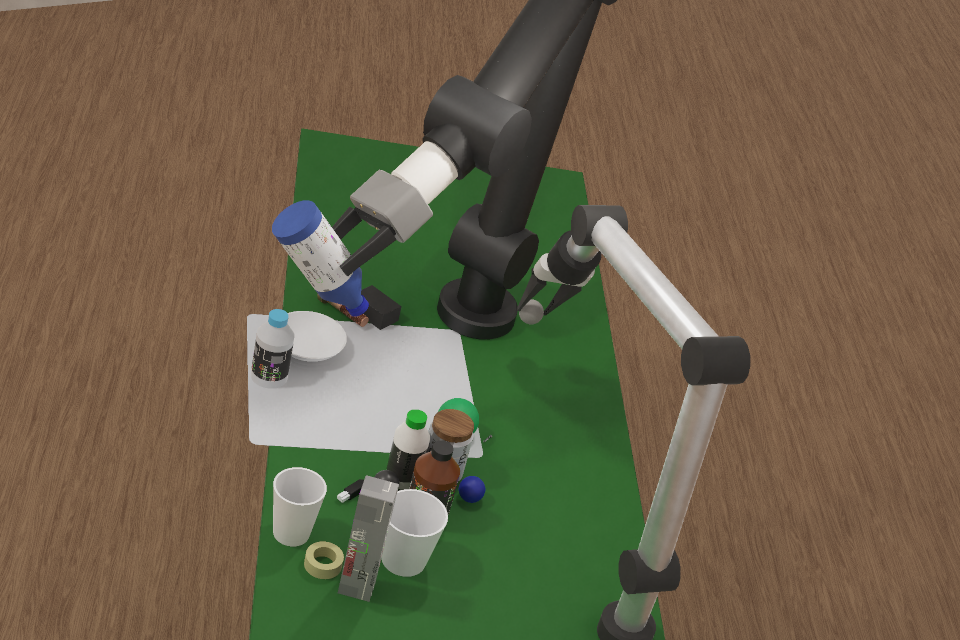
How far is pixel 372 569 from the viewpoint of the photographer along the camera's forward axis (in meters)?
2.028

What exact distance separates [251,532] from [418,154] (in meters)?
1.391

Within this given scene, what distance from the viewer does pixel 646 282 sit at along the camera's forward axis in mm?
2000

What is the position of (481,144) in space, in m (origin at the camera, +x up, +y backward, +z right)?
(0.241, -2.077, 0.002)

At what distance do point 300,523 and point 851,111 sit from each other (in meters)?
3.841

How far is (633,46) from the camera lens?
5479 millimetres

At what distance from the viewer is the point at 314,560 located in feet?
6.821

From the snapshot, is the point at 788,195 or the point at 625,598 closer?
the point at 625,598

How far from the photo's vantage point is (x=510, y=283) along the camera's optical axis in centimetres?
252.7

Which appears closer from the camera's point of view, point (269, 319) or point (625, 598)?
point (625, 598)

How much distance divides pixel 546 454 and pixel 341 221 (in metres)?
0.536

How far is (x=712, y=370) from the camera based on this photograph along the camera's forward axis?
5.975 feet

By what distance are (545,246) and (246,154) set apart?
177.1 centimetres

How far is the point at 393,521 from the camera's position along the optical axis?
2.131 meters

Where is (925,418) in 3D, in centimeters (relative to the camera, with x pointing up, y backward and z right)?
(-26.4, -405.7, 119.4)

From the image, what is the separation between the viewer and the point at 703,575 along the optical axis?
134.32 inches

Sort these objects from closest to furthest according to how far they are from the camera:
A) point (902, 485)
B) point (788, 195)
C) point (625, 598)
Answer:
point (625, 598)
point (902, 485)
point (788, 195)
